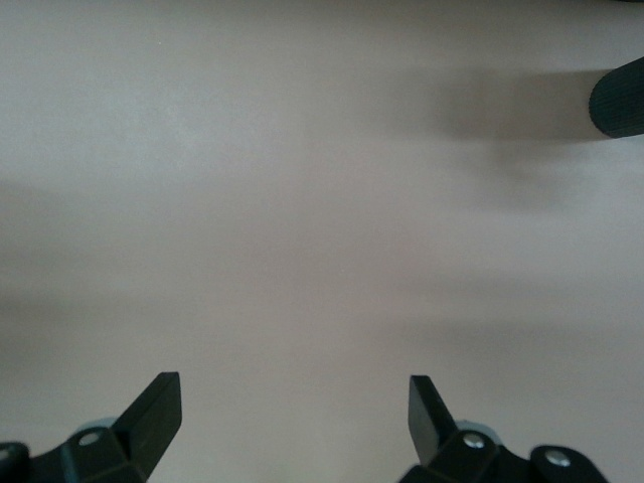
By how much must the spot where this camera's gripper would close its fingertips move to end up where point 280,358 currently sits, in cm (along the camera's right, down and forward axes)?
(-5.9, 12.3, 45.2)

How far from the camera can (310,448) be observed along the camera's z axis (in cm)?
63.9

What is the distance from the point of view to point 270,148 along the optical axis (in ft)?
1.857

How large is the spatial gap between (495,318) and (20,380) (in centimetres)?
77.1

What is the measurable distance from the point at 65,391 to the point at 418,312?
23.12 inches

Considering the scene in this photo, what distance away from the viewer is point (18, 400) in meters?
0.639

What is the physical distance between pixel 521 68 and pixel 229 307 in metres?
0.549

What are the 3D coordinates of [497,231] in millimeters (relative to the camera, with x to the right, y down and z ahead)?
(257, -17, 576)

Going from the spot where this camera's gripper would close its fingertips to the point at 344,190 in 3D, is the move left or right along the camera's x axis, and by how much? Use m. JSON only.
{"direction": "right", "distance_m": 0.040}

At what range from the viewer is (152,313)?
0.610 m

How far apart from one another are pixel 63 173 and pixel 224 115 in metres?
0.261

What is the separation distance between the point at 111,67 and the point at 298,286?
0.417 m

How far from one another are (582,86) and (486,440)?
1.989ft

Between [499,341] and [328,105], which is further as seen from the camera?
[499,341]

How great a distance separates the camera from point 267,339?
61.1 cm

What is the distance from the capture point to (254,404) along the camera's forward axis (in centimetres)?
62.9

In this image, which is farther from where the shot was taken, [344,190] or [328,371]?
[328,371]

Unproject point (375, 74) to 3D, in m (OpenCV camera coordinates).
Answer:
(0.072, -0.237, 0.547)

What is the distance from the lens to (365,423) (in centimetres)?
62.9

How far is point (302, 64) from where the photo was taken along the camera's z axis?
0.547 m

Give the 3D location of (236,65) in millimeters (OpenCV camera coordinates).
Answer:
(-124, -251, 549)

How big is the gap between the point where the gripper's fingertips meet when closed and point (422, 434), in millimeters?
55

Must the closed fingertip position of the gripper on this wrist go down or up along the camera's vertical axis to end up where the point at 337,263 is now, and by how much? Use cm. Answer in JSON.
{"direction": "up", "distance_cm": 2.9}

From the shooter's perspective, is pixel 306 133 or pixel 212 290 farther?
pixel 212 290

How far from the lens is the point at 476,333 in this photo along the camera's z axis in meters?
0.601
